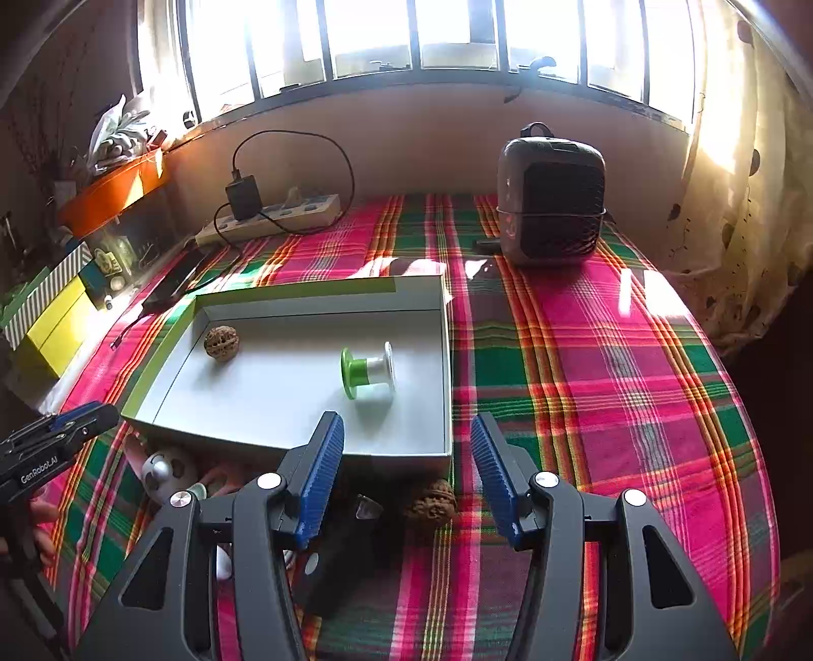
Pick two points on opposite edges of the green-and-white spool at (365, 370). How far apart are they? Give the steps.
Actual span ≈ 3.1 cm
Endpoints: (342, 374), (393, 367)
Apparent span = √((393 − 342)² + (374 − 367)²) = 51 px
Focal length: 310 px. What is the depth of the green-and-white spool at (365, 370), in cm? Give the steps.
Distance from the camera = focal length × actual span ÷ apparent span = 310 × 3.1 ÷ 51 = 18.8 cm
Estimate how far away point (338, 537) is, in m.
0.130
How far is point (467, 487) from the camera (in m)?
0.156
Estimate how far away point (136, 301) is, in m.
0.352
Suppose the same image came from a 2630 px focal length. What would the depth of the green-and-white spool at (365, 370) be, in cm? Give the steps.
Distance from the camera = focal length × actual span ÷ apparent span = 2630 × 3.1 ÷ 51 = 159.9 cm
